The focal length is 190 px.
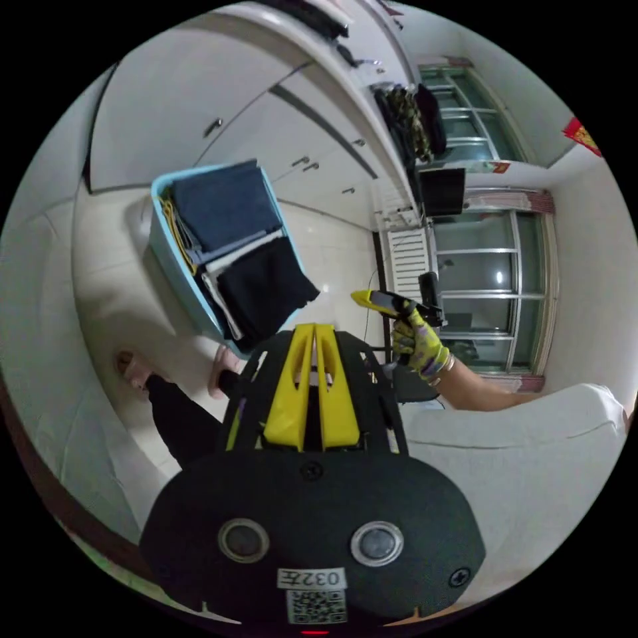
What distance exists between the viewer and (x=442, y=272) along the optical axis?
226.4 centimetres

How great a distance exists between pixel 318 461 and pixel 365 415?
28mm

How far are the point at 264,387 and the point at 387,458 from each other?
0.185ft

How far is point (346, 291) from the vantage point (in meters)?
1.963

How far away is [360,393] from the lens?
0.078 meters

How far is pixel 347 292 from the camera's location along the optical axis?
197.5 cm

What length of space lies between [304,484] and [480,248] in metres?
3.046

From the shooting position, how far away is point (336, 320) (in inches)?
71.81

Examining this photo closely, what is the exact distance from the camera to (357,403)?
0.073 meters

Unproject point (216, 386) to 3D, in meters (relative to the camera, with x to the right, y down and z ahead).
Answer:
(-0.432, 0.251, 0.679)

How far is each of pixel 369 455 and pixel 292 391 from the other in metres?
0.041

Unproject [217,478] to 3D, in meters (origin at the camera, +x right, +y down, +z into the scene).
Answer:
(-0.032, 0.047, 0.040)

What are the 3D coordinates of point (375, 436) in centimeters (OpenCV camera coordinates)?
(2.0, 4.1, 6.1)

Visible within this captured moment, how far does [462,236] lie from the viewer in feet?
6.443

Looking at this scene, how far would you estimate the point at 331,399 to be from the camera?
0.075 m

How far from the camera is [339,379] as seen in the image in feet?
0.275
